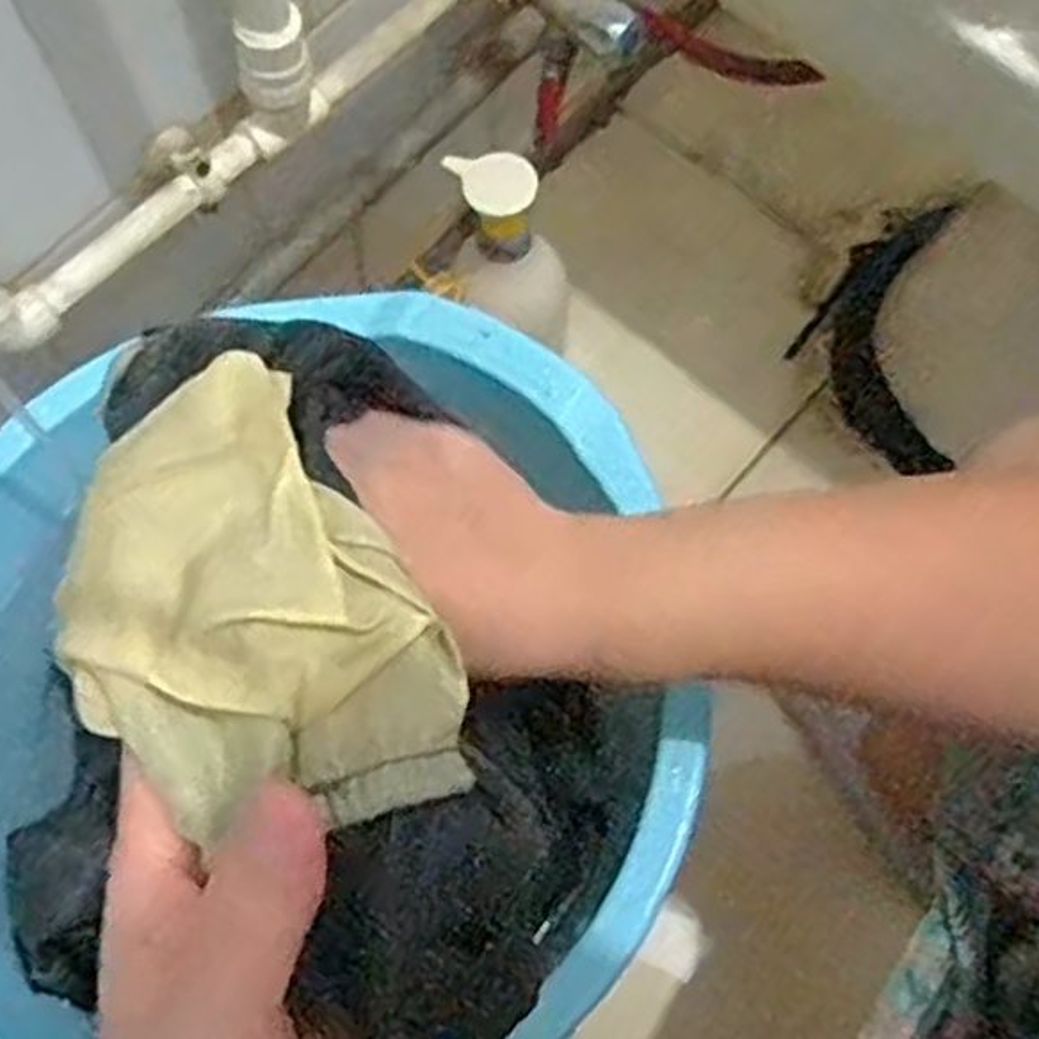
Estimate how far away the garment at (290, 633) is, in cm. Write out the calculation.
Edge pixels: (186, 381), (447, 796)
Physical size ≈ 10.8 cm
Apparent size = √((447 − 186)² + (796 − 381)²) = 490 px
Focal length ≈ 1180 px
Distance from the camera = focal length × physical size / apparent size = 1180 × 10.8 / 490 = 26.0 cm
